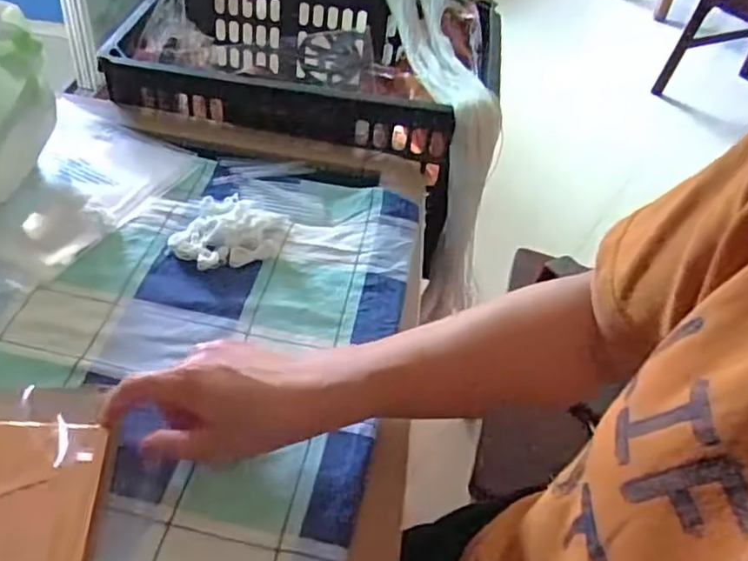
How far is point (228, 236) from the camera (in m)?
0.549
